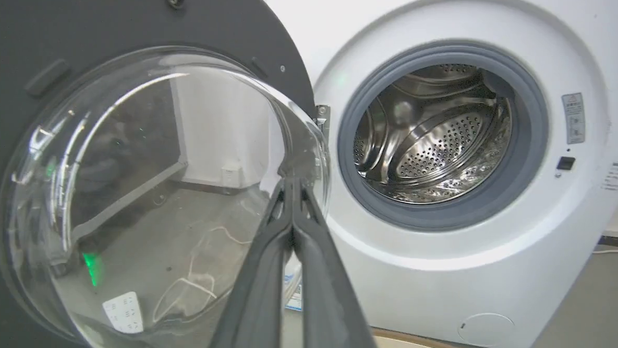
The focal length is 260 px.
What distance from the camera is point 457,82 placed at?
0.701 m

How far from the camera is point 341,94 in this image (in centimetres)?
43.8

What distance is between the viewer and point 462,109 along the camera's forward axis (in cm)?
74.0

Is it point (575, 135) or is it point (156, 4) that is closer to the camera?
point (156, 4)

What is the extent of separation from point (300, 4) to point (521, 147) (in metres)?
0.427

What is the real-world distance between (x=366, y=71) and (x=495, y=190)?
1.034 ft

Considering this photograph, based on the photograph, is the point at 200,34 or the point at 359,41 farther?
the point at 359,41

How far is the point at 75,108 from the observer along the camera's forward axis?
156mm

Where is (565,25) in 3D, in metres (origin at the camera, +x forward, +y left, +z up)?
(0.327, -0.343, 0.198)

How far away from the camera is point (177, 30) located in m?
0.199

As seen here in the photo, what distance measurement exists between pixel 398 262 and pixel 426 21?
0.439 meters

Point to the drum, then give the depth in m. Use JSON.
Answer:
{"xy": [436, 141], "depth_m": 0.785}

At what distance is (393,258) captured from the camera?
21.19 inches

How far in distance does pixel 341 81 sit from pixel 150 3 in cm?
30.5

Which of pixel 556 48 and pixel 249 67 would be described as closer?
pixel 249 67

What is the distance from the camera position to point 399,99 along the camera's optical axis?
2.494 feet

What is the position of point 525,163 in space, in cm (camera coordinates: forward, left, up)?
(42.3, -35.8, 1.7)

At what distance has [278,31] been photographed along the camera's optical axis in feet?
0.934
